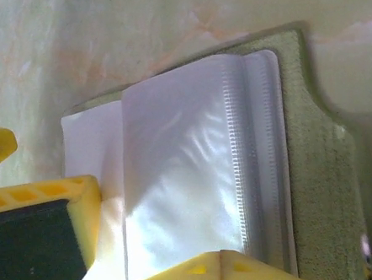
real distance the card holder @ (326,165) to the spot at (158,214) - 2.5 inches
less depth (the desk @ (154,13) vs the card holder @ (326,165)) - The card holder
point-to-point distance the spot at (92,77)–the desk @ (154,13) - 2.3 inches
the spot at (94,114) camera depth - 7.0 inches
